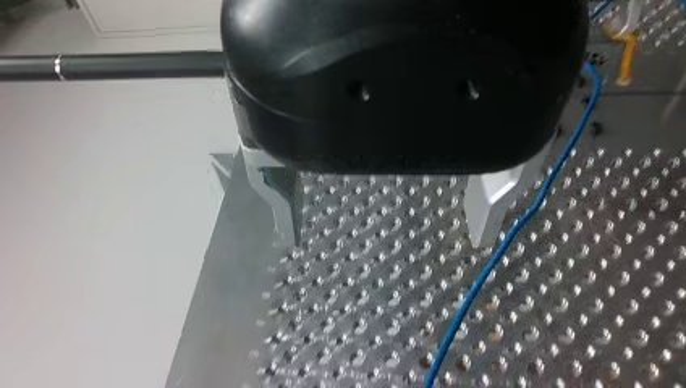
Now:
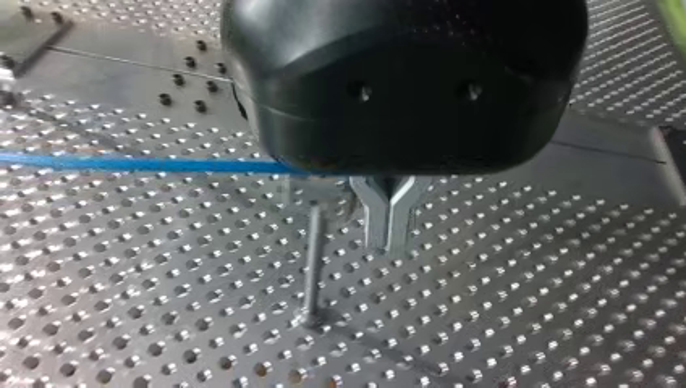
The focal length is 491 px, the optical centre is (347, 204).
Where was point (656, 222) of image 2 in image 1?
out of view
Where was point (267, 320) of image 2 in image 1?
out of view
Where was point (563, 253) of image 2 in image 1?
out of view
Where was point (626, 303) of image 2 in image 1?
out of view
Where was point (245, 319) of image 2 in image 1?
out of view
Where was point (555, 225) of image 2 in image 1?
out of view
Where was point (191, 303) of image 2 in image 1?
out of view
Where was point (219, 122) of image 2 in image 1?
[624, 141]
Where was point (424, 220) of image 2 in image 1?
out of view
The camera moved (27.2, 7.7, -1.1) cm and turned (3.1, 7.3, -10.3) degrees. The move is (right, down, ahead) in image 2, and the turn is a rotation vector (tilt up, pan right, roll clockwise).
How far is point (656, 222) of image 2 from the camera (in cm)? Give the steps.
Match in image 1: out of view, so can't triangulate
Depth by eye ≈ 39.3 cm
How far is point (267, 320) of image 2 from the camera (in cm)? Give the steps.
Match in image 1: out of view, so can't triangulate
Depth by eye ≈ 29.6 cm
